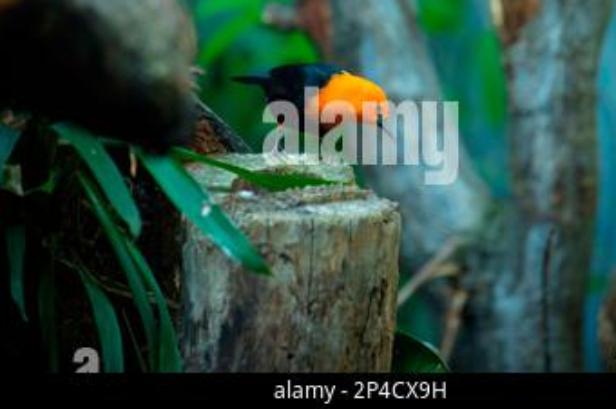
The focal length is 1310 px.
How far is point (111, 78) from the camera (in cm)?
108.0
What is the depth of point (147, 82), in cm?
111.1
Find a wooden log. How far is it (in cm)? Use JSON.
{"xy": [303, 279], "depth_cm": 130.6}
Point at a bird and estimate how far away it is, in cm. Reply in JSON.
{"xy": [325, 93], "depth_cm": 162.5}
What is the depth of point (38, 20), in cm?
102.8
